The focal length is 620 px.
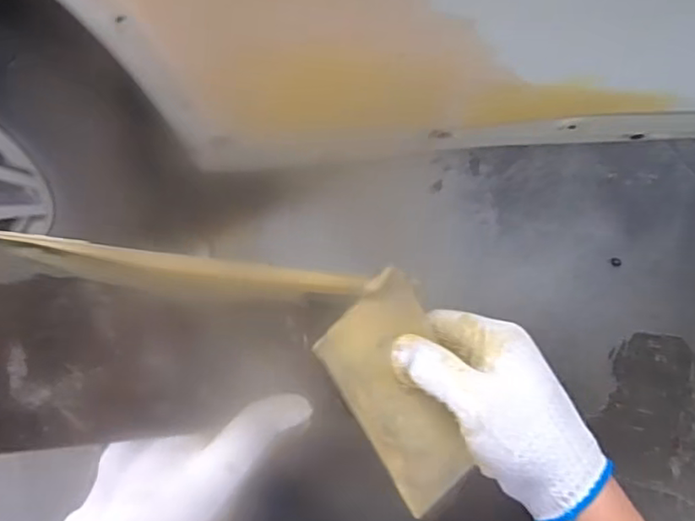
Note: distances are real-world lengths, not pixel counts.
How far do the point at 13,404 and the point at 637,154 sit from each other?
1.134 meters

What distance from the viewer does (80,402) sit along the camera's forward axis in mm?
266

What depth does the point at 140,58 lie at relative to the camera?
54.4cm

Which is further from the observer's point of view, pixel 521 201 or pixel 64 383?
pixel 521 201

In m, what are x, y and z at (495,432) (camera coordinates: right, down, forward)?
(0.082, 0.096, 0.353)

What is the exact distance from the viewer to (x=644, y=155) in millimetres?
1135

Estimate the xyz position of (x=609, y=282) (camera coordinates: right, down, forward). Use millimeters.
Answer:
(426, 35, 1035)

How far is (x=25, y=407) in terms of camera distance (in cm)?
24.9

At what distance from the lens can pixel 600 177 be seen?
3.681 ft

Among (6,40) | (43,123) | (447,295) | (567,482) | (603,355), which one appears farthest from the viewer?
(447,295)

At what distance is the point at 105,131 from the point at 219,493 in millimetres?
489

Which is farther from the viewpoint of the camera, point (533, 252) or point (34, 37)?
point (533, 252)

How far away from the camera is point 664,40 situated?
0.741m

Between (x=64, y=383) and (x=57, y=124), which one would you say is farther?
(x=57, y=124)

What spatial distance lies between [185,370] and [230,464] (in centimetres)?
5.2

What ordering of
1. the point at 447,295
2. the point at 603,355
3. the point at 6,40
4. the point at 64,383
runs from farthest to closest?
the point at 447,295
the point at 603,355
the point at 6,40
the point at 64,383

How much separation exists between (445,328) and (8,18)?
0.477m

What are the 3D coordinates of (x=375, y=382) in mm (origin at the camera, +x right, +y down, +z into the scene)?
(16, 73, 375)

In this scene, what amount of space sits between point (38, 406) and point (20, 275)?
0.058 meters

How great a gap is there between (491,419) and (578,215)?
0.829m

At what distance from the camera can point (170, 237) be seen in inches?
31.50

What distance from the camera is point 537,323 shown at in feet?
3.340

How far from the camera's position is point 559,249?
107.7 cm
